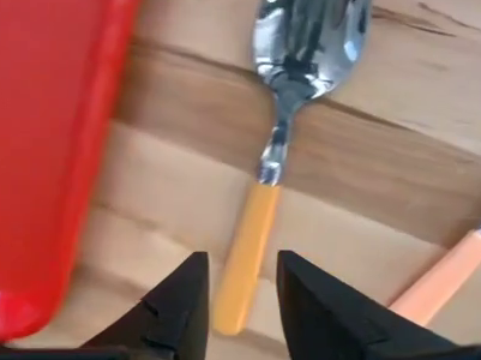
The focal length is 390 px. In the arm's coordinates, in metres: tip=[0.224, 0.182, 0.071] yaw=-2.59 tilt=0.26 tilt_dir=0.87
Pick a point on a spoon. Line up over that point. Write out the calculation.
Spoon: pixel (265, 211)
Where the gripper would land: (274, 165)
Gap right in the image ~ -0.003 m
Gap up in the image ~ -0.025 m
Image right, in the arm's axes = (cos(yaw), sin(yaw)) = (cos(-2.59), sin(-2.59)) = (-0.852, -0.524)
Image up, in the arm's axes = (-sin(yaw), cos(yaw)) = (0.524, -0.852)
Move = gap right * image right + gap up * image up = -0.003 * (-0.852, -0.524) + (-0.025) * (0.524, -0.852) = (-0.011, 0.023) m
Goal = tip + move = (0.224, 0.182) + (-0.011, 0.023) = (0.213, 0.205) m
Distance to move = sqrt((-0.011)**2 + 0.023**2) = 0.025 m
Already lined up (within 0.02 m)? 0.025 >= 0.02, so no
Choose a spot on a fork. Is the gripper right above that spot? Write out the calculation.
Fork: pixel (472, 247)
Where the gripper would land: (274, 165)
Gap right in the image ~ 0.096 m
Gap up in the image ~ -0.035 m
Image right, in the arm's axes = (cos(yaw), sin(yaw)) = (cos(-2.59), sin(-2.59)) = (-0.852, -0.524)
Image up, in the arm's axes = (-sin(yaw), cos(yaw)) = (0.524, -0.852)
Move = gap right * image right + gap up * image up = 0.096 * (-0.852, -0.524) + (-0.035) * (0.524, -0.852) = (-0.100, -0.020) m
Goal = tip + move = (0.224, 0.182) + (-0.100, -0.020) = (0.124, 0.162) m
Distance to move = sqrt((-0.100)**2 + (-0.020)**2) = 0.102 m
Lined up (within 0.02 m)? 0.102 >= 0.02, so no
